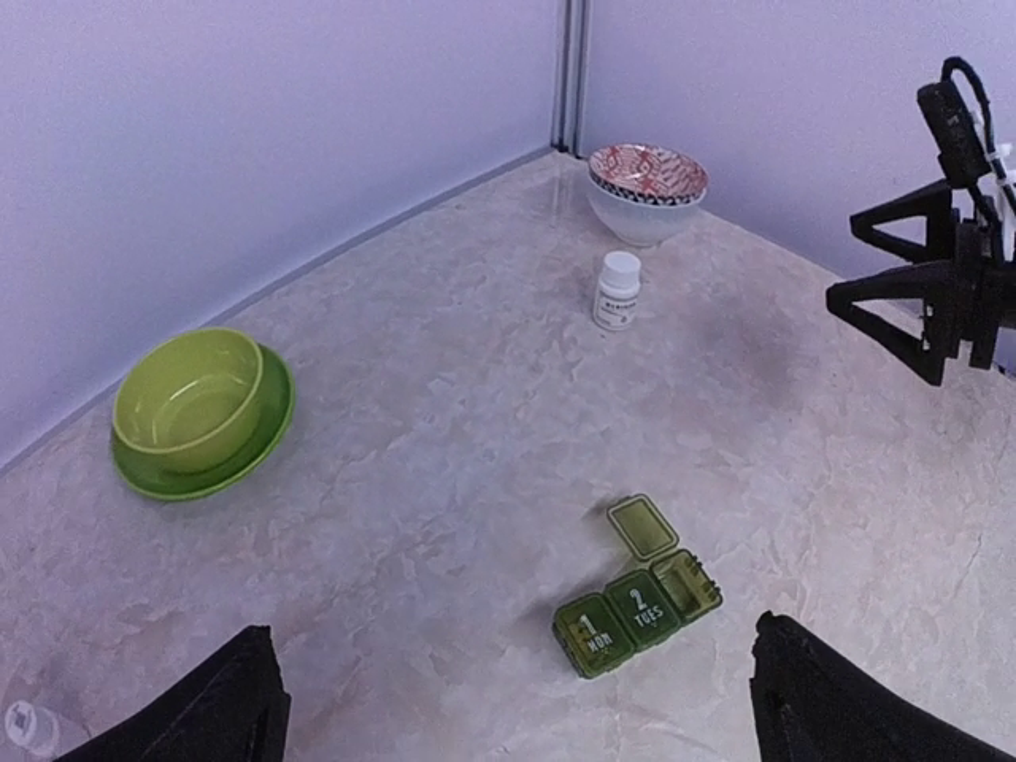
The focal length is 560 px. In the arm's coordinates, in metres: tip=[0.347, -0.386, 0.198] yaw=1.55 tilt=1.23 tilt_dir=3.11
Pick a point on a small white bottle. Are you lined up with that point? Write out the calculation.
Small white bottle: at (619, 284)
Going straight down, the gripper lands at: (514, 759)
Offset right in the image: about 0.087 m
Offset up in the image: about 0.313 m
Image right, in the arm's axes = (cos(yaw), sin(yaw)) = (cos(1.55), sin(1.55)) = (0.021, 1.000)
Image up, in the arm's axes = (-sin(yaw), cos(yaw)) = (-1.000, 0.021)
Move = offset right * image right + offset up * image up = 0.087 * (0.021, 1.000) + 0.313 * (-1.000, 0.021) = (-0.311, 0.094) m
New position = tip + move = (0.347, -0.386) + (-0.311, 0.094) = (0.036, -0.292) m
Distance to move = sqrt((-0.311)^2 + 0.094^2) = 0.325 m
Lined up (within 0.02 m)? 0.325 >= 0.02, so no
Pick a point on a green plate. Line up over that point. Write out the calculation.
Green plate: at (164, 484)
Going straight down, the gripper lands at: (514, 759)
Offset right in the image: about -0.229 m
Offset up in the image: about 0.148 m
Image right, in the arm's axes = (cos(yaw), sin(yaw)) = (cos(1.55), sin(1.55)) = (0.021, 1.000)
Image up, in the arm's axes = (-sin(yaw), cos(yaw)) = (-1.000, 0.021)
Move = offset right * image right + offset up * image up = -0.229 * (0.021, 1.000) + 0.148 * (-1.000, 0.021) = (-0.153, -0.226) m
New position = tip + move = (0.347, -0.386) + (-0.153, -0.226) = (0.194, -0.612) m
Distance to move = sqrt((-0.153)^2 + (-0.226)^2) = 0.273 m
Lined up to begin with (within 0.02 m)? 0.273 >= 0.02, so no
